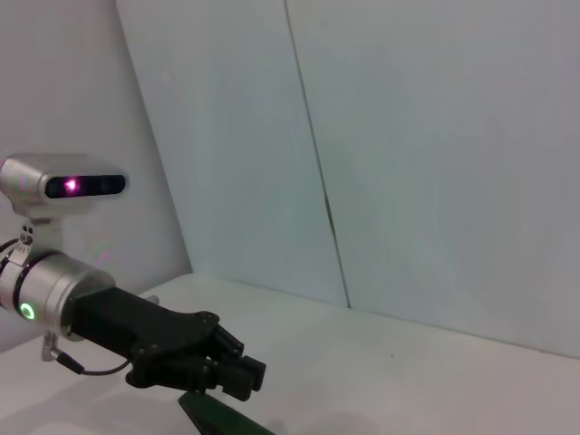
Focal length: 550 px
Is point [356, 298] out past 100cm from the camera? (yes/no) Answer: no
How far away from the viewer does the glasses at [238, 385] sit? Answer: not in this picture
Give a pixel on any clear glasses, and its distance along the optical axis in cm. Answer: clear glasses not visible
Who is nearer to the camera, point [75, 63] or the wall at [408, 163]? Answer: the wall at [408, 163]
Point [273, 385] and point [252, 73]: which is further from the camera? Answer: point [252, 73]
